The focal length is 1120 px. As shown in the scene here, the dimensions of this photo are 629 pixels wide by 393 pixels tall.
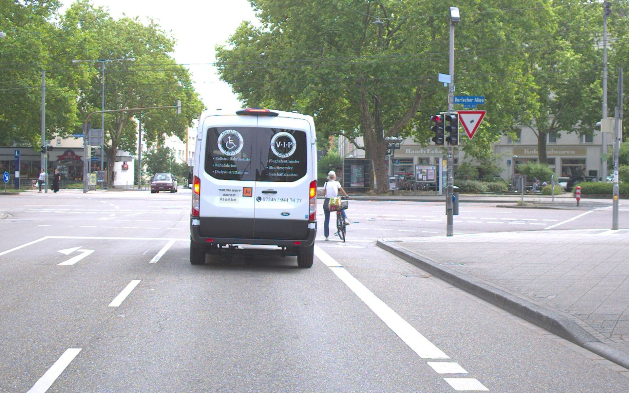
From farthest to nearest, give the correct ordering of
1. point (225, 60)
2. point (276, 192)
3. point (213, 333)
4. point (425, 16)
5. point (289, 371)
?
point (225, 60) > point (425, 16) > point (276, 192) > point (213, 333) > point (289, 371)

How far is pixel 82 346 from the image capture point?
9.65 metres

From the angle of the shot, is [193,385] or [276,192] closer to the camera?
[193,385]

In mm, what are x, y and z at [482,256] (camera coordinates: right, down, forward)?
(2997, 1123, 19830)

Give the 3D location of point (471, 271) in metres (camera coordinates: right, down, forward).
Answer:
(2.43, 1.19, 17.11)

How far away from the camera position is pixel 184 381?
807cm

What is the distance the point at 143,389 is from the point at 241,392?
0.69 metres

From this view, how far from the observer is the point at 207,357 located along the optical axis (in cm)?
922

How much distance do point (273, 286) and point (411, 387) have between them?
7.34 meters

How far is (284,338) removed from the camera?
34.6 feet

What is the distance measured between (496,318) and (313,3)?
199 ft

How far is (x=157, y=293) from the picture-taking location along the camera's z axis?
13947 millimetres

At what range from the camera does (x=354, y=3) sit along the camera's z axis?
68815 mm

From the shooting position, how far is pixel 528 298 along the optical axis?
1339 centimetres

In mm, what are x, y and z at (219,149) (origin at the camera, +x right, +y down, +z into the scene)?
(-1454, -668, 17525)

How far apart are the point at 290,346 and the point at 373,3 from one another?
60.8 meters

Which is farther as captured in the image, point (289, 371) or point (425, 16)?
point (425, 16)

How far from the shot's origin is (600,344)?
10.3m

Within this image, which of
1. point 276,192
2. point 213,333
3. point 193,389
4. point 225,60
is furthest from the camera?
point 225,60

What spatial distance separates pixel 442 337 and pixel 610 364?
6.04 ft

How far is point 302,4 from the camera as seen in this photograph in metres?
72.0

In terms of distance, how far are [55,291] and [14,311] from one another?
80.5 inches

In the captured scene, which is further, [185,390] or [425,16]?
[425,16]
